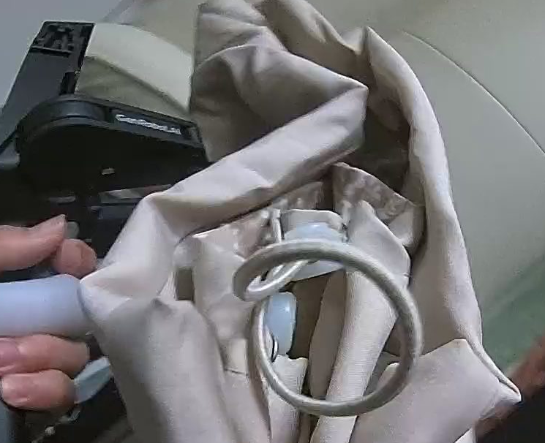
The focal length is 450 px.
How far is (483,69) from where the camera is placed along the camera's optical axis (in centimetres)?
45.0

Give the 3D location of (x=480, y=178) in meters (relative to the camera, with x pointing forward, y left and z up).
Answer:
(0.417, -0.202, 0.051)

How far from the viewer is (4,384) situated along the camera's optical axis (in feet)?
0.49

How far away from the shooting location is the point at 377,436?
7.9cm

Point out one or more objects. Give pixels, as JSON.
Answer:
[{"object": "looped drawstring", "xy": [333, 338]}, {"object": "beige garment", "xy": [297, 243]}]

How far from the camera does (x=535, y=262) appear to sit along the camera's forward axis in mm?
412

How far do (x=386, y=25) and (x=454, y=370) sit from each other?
18.97 inches

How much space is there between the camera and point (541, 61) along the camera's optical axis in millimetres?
441

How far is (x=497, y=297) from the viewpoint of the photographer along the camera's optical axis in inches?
16.28

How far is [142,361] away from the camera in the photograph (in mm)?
65

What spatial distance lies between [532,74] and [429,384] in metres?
0.49

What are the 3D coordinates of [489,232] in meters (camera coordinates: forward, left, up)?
(0.412, -0.210, -0.003)

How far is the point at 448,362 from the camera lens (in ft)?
0.27

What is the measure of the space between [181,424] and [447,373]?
5.2cm
